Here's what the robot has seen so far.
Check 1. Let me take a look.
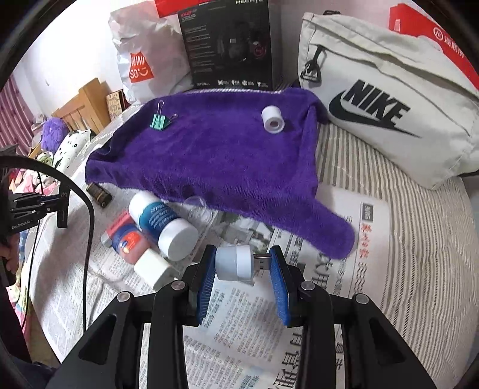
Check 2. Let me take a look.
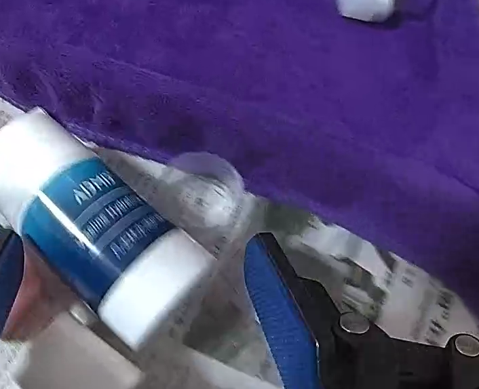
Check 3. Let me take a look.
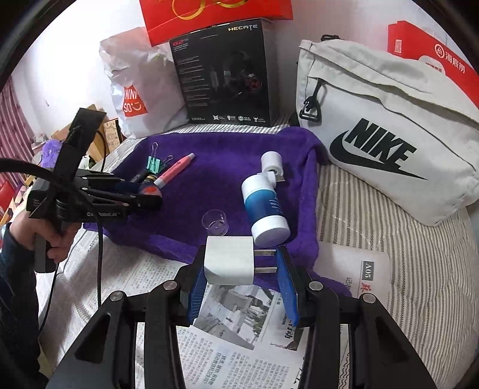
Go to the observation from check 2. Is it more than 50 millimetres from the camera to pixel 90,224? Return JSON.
{"result": true}
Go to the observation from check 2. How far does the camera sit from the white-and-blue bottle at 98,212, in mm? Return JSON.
{"result_mm": 107}
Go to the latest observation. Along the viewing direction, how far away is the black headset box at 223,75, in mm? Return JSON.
{"result_mm": 306}
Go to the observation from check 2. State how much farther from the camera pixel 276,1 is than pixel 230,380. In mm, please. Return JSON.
{"result_mm": 63}
